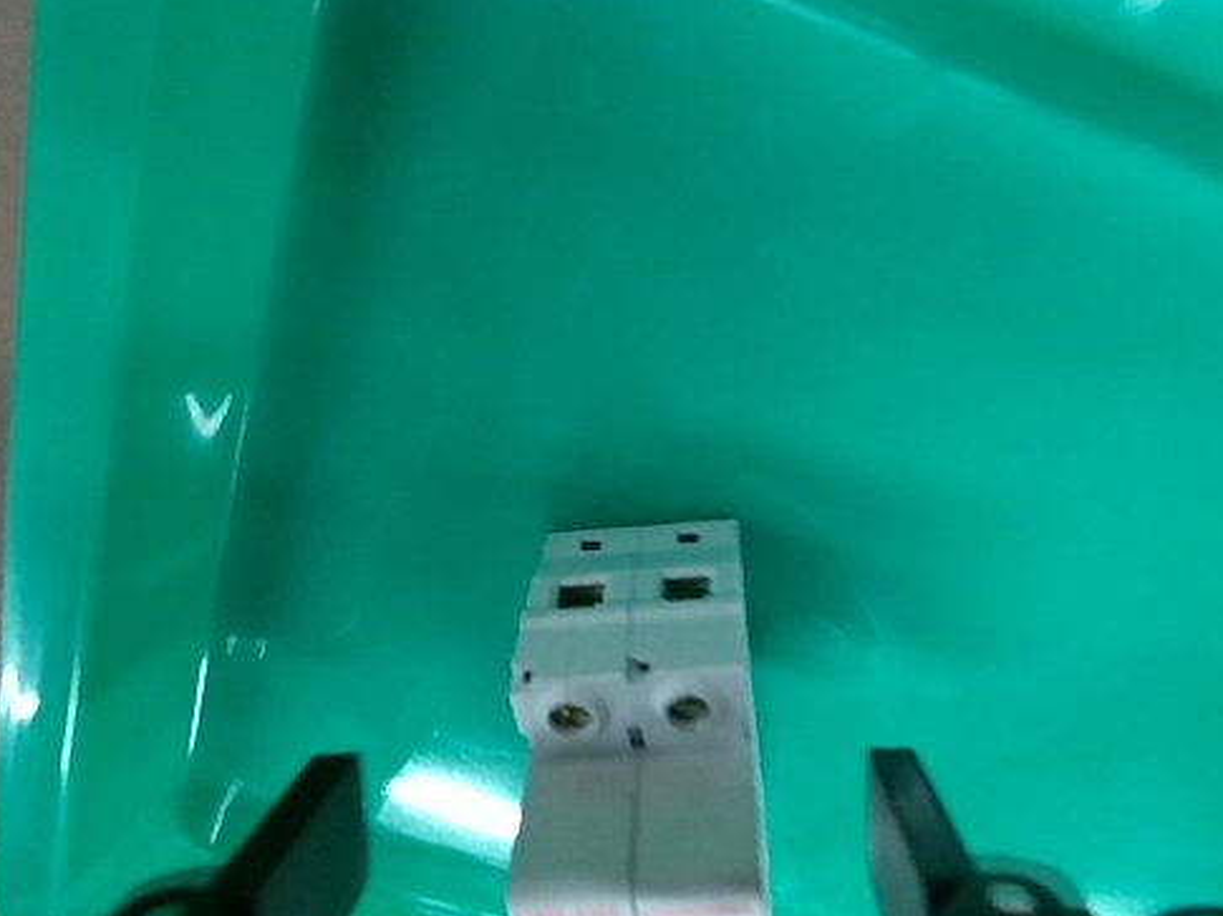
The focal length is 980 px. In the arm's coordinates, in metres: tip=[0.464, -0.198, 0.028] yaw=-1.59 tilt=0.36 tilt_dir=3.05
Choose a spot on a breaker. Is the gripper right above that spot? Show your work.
Breaker: pixel (629, 826)
Where the gripper would land: (615, 778)
Gap right in the picture ~ 0.004 m
Gap up in the picture ~ 0.017 m, ignoring height (the point only appears below the landing spot because of the viewpoint)
Picture right, in the arm's axes = (cos(yaw), sin(yaw)) = (cos(-1.59), sin(-1.59)) = (-0.019, -1.000)
Picture up, in the arm's axes = (-sin(yaw), cos(yaw)) = (1.000, -0.019)
Move = gap right * picture right + gap up * picture up = 0.004 * (-0.019, -1.000) + 0.017 * (1.000, -0.019) = (0.017, -0.004) m
Target = tip + move = (0.464, -0.198) + (0.017, -0.004) = (0.481, -0.202) m
Length of the move = sqrt(0.017**2 + (-0.004)**2) = 0.017 m
Lined up (within 0.02 m)? 0.017 < 0.02, so yes
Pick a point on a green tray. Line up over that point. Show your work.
Green tray: pixel (876, 316)
Where the gripper would land: (615, 778)
Gap right in the picture ~ 0.043 m
Gap up in the picture ~ 0.071 m
Picture right, in the arm's axes = (cos(yaw), sin(yaw)) = (cos(-1.59), sin(-1.59)) = (-0.019, -1.000)
Picture up, in the arm's axes = (-sin(yaw), cos(yaw)) = (1.000, -0.019)
Move = gap right * picture right + gap up * picture up = 0.043 * (-0.019, -1.000) + 0.071 * (1.000, -0.019) = (0.070, -0.044) m
Target = tip + move = (0.464, -0.198) + (0.070, -0.044) = (0.534, -0.242) m
Length of the move = sqrt(0.070**2 + (-0.044)**2) = 0.083 m
Lined up before the move (within 0.02 m)? 0.083 >= 0.02, so no
